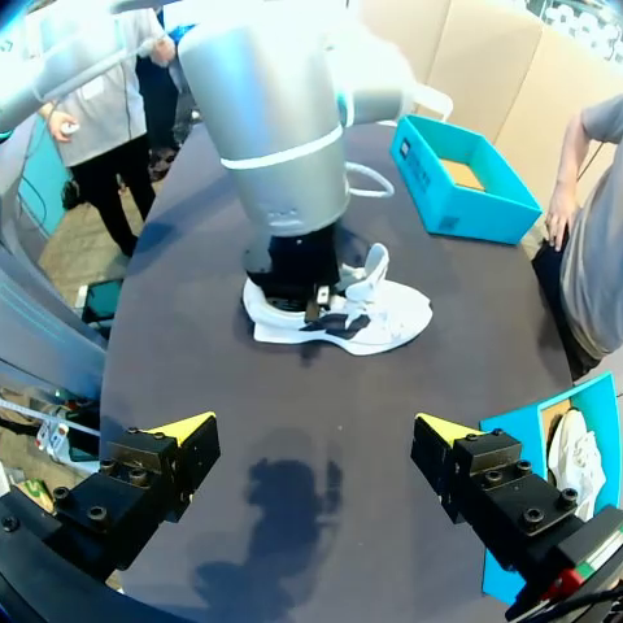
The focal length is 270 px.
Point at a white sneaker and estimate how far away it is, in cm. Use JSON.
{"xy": [380, 314], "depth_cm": 38.3}
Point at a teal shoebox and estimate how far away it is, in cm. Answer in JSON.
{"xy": [499, 213], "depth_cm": 48.3}
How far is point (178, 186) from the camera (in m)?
0.57
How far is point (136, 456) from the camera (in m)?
0.06
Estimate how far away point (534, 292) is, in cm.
52.4
